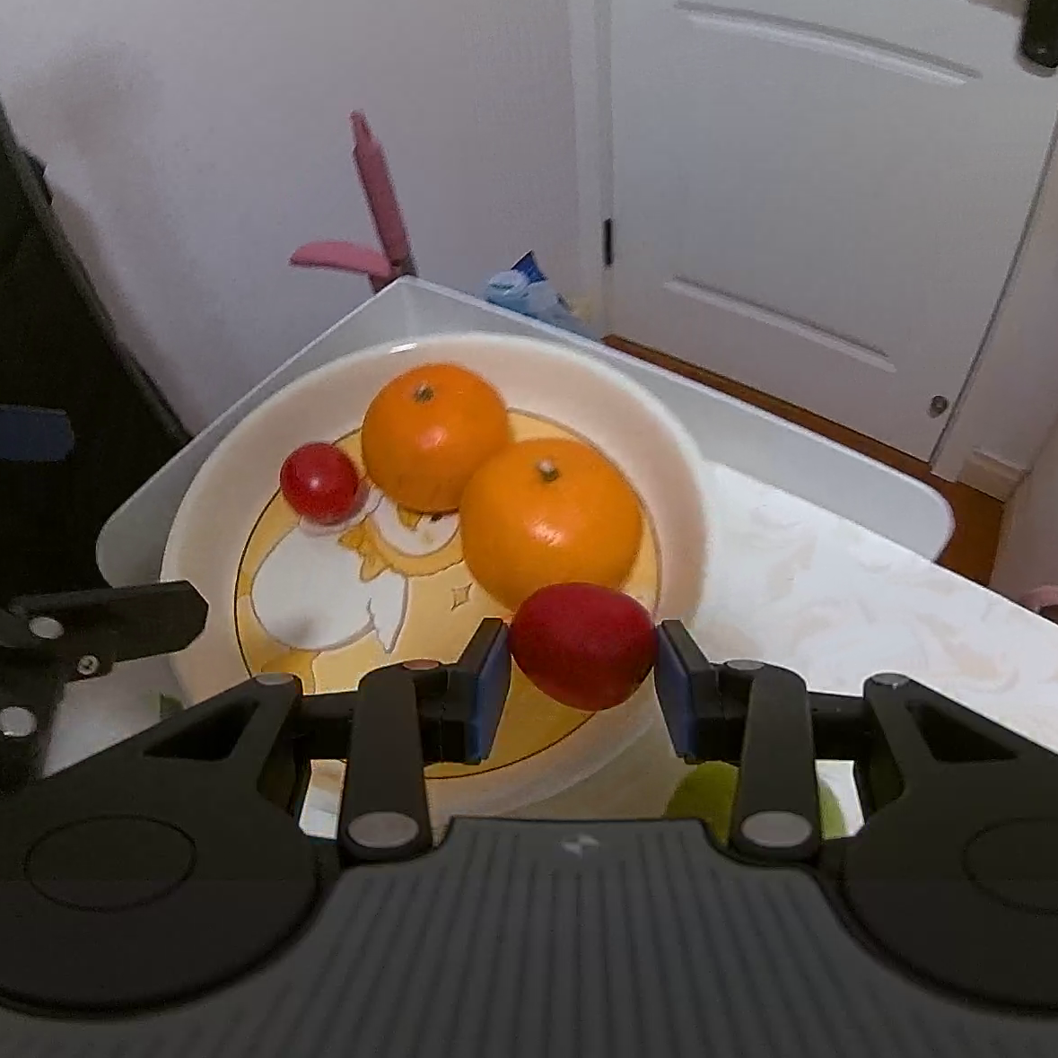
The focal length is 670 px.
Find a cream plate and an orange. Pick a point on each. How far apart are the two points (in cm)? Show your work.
Cream plate: pixel (336, 604), depth ≈ 23.6 cm
Orange: pixel (435, 421), depth ≈ 23.5 cm
Gap in the image plane ≈ 7.8 cm
Depth gap = 23.6 - 23.5 = 0.1 cm
Distance = √(gap in the image plane² + depth gap²) = √(7.8² + 0.1²) = 7.8 cm
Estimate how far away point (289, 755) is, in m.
0.077
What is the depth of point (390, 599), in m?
0.238
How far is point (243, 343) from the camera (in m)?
0.760
